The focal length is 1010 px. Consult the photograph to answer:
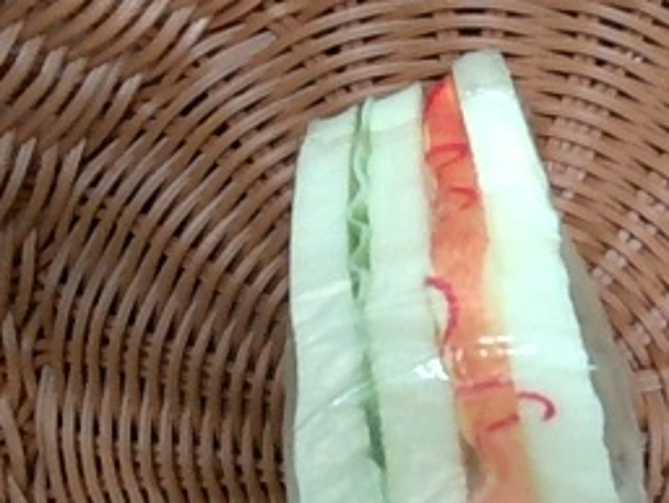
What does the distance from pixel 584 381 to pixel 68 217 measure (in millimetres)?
140

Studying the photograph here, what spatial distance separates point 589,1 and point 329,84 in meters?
0.062

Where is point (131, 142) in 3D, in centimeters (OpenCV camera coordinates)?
(-4.6, -2.5, 24.7)

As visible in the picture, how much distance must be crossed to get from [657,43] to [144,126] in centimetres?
11.9

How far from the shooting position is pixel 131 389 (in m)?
0.248

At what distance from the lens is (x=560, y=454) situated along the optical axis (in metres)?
0.146

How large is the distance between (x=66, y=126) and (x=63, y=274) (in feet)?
0.119

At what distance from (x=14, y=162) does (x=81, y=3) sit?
40 millimetres

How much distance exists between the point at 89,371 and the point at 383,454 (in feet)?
0.382

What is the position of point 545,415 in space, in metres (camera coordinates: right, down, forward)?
(0.032, 0.025, 0.150)

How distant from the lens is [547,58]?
22.6 centimetres

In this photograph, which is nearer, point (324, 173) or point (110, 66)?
point (324, 173)

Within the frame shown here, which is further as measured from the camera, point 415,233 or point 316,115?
point 316,115

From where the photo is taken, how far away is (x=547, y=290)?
0.538ft

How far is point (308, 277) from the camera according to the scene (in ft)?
0.602

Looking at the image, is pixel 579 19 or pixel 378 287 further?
pixel 579 19

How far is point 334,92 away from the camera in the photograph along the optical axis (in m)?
0.237

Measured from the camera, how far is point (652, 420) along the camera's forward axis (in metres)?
0.225

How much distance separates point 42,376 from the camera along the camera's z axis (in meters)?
0.254

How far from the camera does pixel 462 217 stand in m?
0.177

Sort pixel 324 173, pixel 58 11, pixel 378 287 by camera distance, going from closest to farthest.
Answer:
pixel 378 287
pixel 324 173
pixel 58 11

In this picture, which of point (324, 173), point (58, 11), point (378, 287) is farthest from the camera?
point (58, 11)

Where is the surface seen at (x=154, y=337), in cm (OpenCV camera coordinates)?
(-4.1, 2.1, 24.6)
